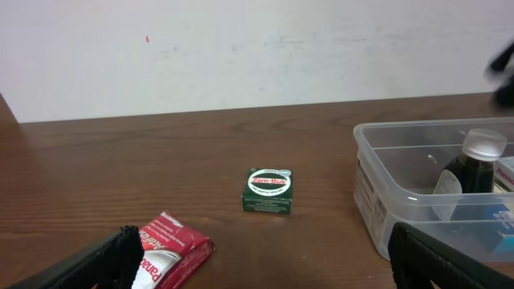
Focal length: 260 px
Can you tell whether the small green Zam-Buk box is broader than 0.11 metres? True or false? Answer: False
